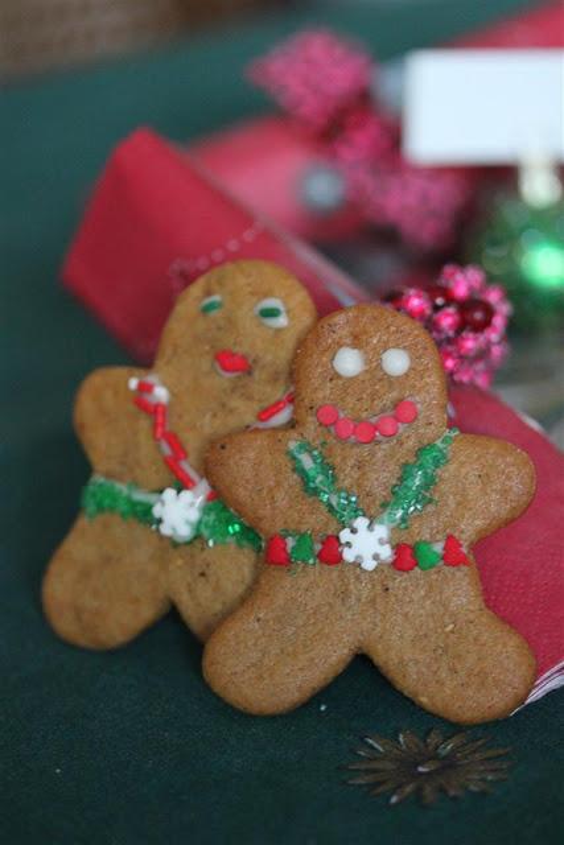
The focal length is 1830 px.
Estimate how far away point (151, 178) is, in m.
0.523
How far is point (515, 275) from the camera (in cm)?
55.0
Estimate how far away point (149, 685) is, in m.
0.429
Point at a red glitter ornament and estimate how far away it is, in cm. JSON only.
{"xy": [461, 321], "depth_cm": 43.8}
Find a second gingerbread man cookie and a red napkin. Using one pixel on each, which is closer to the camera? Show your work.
Second gingerbread man cookie: at (370, 531), depth ≈ 40.7 cm
Red napkin: at (175, 243), depth ≈ 50.3 cm
Comparison: 40.7 < 50.3
Closer to the camera: second gingerbread man cookie
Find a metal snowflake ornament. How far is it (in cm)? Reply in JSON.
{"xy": [428, 766], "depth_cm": 39.6}
